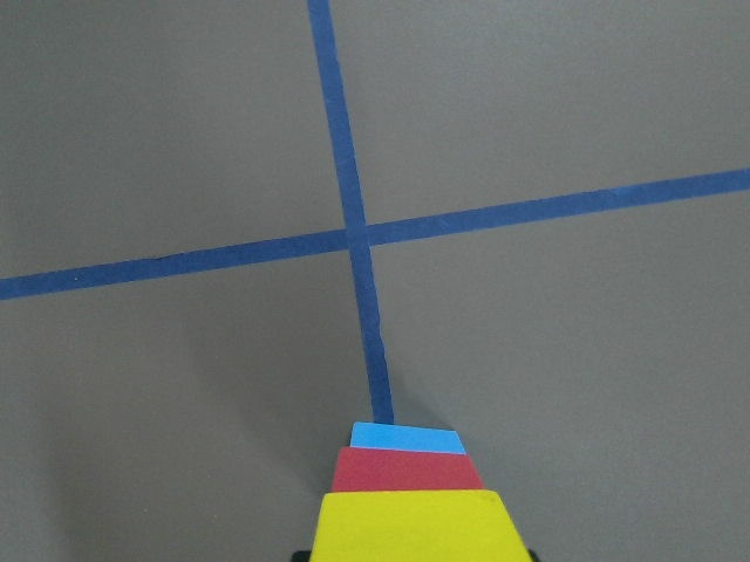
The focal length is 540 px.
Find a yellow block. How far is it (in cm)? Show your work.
Location: (447, 526)
Opposite edges: (318, 525), (512, 525)
Size in pixels = 512 - 318 = 194 px
Physical size ≈ 5.3 cm
Depth = focal length * physical size / size in pixels = 540 * 5.3 / 194 = 14.8 cm
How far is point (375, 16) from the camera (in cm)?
25.5
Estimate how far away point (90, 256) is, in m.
0.261
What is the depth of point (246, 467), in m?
0.265
